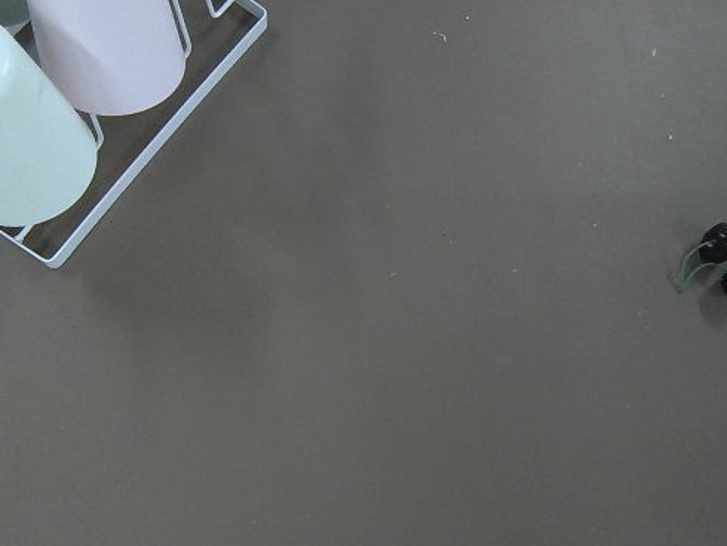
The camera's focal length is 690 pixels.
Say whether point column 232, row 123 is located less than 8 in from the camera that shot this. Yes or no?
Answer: no
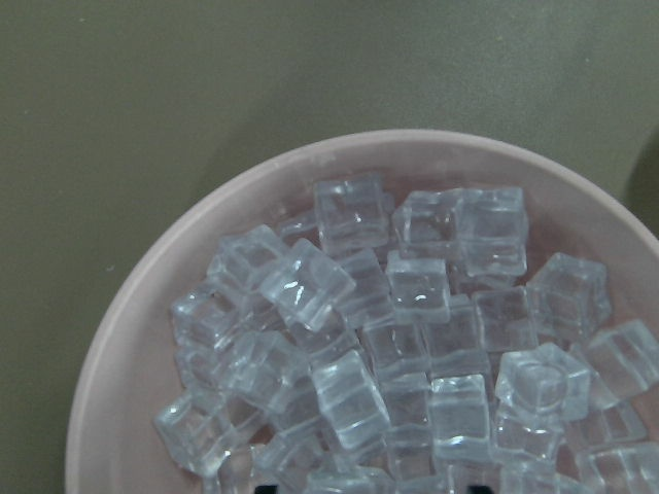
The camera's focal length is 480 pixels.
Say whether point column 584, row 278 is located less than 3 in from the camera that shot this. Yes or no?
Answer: no
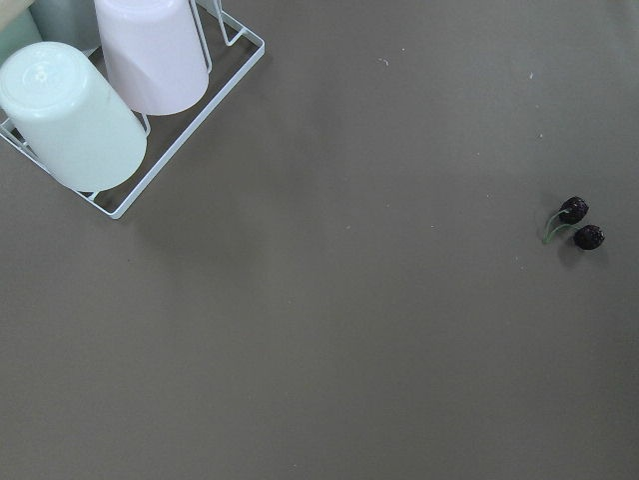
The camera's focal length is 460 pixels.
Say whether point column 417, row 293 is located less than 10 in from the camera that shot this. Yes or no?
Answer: no
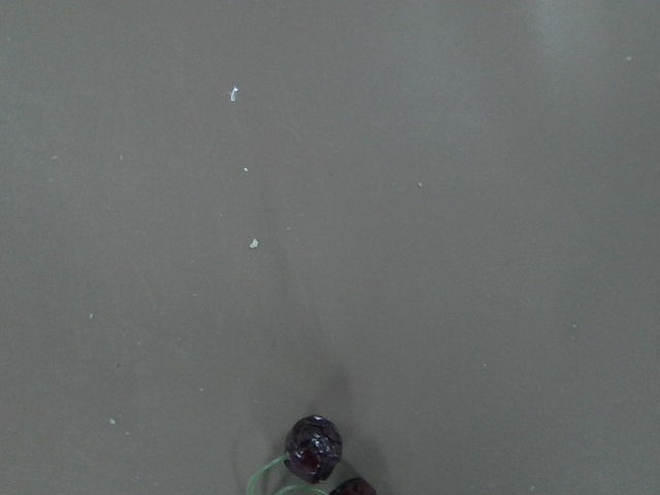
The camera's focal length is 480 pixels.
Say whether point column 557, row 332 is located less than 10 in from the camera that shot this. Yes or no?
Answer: yes
